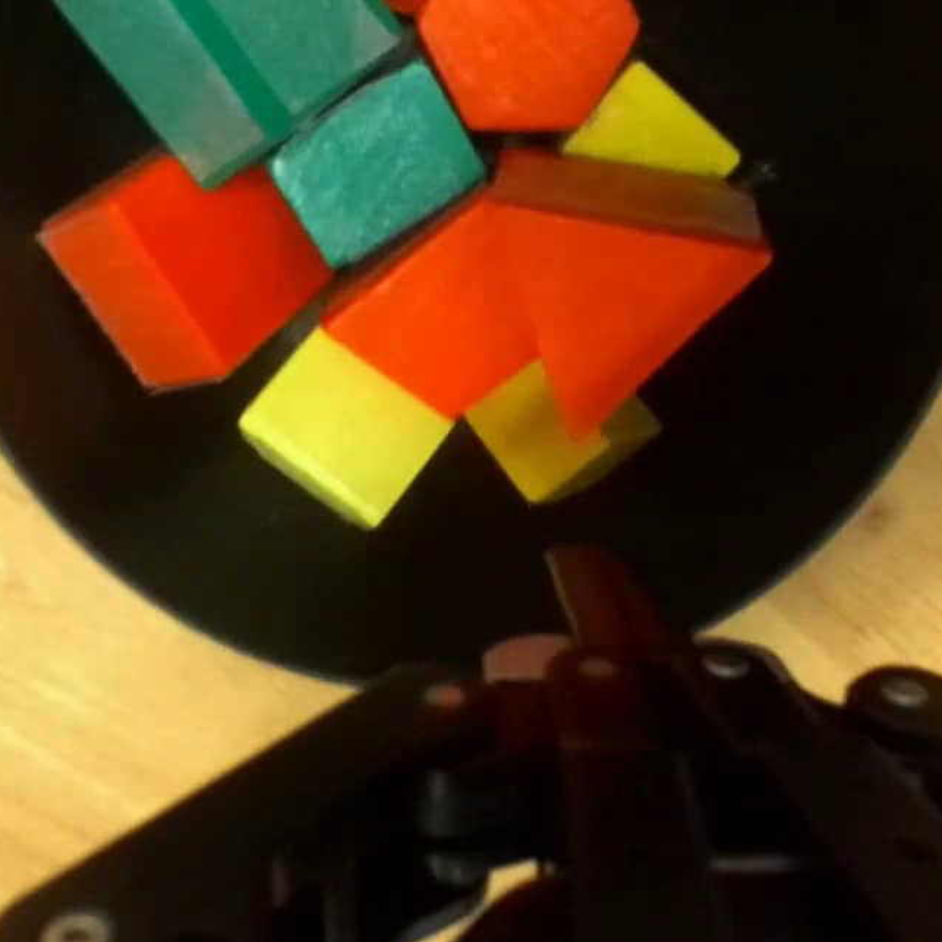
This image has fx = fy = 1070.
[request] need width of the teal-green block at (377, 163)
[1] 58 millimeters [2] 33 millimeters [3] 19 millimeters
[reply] 2
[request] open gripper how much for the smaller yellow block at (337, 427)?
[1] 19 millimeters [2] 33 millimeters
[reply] 2
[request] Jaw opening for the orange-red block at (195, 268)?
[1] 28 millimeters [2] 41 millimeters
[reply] 2
